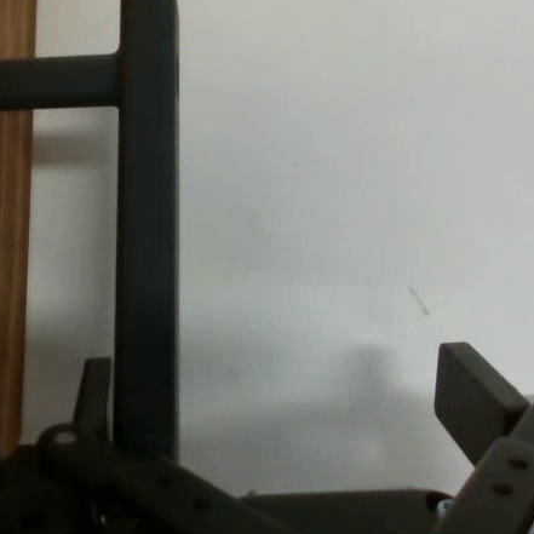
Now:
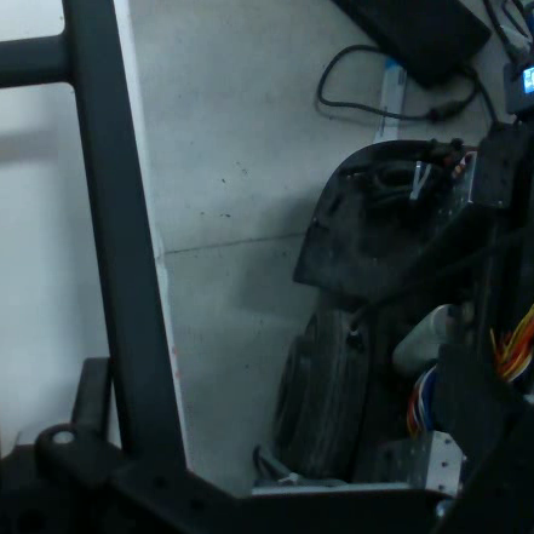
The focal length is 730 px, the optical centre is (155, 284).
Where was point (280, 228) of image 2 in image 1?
out of view
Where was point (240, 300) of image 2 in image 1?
out of view
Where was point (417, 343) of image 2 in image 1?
out of view
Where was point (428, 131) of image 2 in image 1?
out of view
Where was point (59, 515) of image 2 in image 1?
moved
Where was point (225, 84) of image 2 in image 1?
out of view
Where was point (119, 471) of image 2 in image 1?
on the gripper
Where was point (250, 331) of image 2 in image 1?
out of view
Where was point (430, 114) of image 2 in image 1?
out of view
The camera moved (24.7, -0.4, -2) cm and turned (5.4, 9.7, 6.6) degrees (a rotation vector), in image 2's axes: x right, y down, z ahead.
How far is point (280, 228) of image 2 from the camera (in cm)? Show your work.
In image 1: out of view, so can't triangulate
Depth by eye ~ 79.4 cm
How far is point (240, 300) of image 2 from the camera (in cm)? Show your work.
In image 1: out of view, so can't triangulate
Depth by eye ~ 77.0 cm
